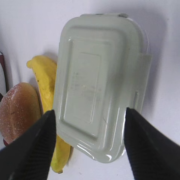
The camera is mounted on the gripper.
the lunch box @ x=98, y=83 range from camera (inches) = 7
